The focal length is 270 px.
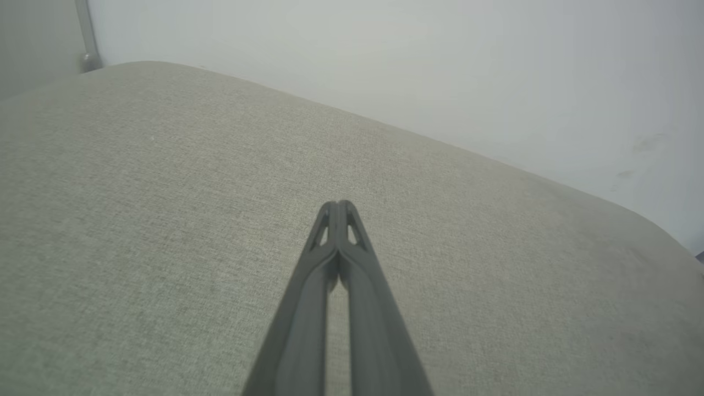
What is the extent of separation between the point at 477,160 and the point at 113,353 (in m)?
0.493

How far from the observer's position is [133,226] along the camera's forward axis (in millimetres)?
190

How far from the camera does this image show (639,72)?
553 millimetres

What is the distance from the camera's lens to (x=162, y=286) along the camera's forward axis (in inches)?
6.68

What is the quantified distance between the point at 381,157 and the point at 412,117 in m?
0.351

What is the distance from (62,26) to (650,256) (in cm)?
121.9

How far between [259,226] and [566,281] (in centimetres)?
31.3

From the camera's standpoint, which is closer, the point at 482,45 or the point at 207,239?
the point at 207,239

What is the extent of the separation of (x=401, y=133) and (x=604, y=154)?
608mm

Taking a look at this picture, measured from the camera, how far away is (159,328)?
0.505 feet

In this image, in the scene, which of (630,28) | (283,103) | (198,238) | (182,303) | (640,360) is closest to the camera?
(182,303)

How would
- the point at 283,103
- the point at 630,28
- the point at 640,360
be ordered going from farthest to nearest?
the point at 630,28 → the point at 283,103 → the point at 640,360

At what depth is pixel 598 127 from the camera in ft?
2.078

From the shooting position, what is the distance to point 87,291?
0.509ft

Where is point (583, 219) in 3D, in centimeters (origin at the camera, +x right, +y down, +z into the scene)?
(35.5, 4.6, 40.0)

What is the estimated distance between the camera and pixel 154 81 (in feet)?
1.218

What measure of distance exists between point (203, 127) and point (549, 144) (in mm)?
768

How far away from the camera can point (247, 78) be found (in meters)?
0.650

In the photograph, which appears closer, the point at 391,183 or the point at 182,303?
the point at 182,303

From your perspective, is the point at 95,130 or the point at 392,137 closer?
the point at 95,130

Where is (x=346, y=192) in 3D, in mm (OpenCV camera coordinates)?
(-6, 3, 281)

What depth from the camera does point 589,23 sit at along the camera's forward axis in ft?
1.693

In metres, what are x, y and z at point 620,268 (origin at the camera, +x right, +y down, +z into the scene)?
(0.343, 0.101, 0.326)
